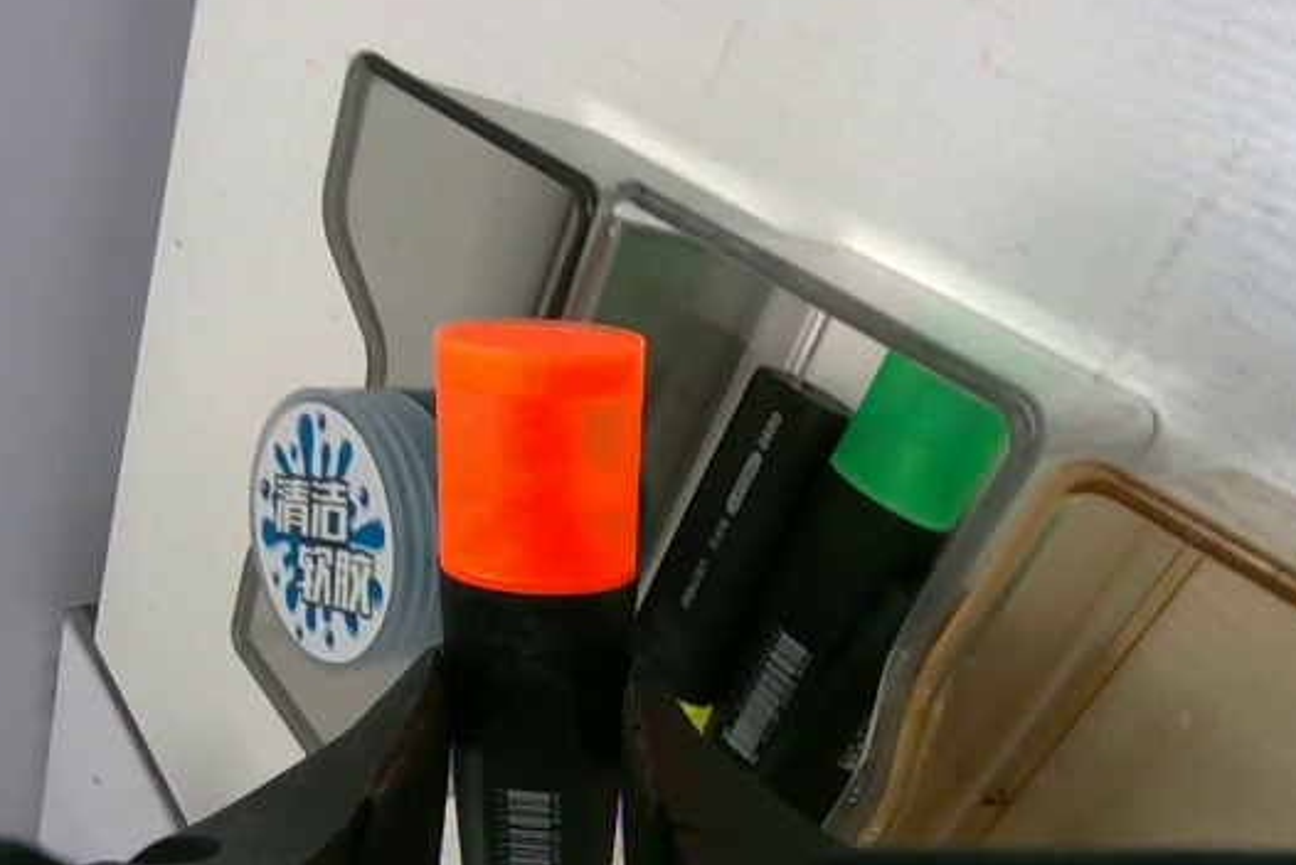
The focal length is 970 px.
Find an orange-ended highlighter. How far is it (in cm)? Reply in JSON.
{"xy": [540, 397], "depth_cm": 11.3}
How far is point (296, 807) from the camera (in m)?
0.09
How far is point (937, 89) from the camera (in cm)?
17.7
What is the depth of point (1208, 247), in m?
0.15
